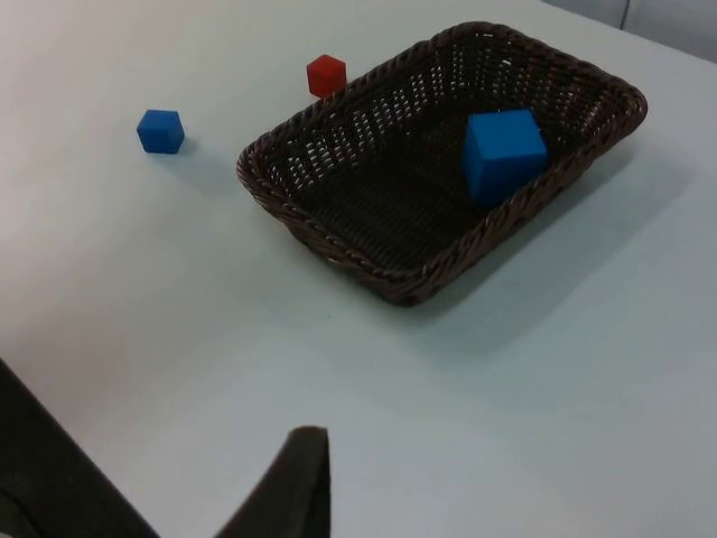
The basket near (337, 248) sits 46.1 centimeters from the camera.
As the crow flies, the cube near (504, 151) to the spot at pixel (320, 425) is 24.4 centimeters.
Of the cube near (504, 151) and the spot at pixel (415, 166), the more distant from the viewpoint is the spot at pixel (415, 166).
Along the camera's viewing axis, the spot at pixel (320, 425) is 43.8 centimeters out.
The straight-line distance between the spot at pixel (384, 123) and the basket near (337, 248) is 18.3 centimeters.
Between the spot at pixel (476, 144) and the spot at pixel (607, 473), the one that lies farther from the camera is the spot at pixel (476, 144).
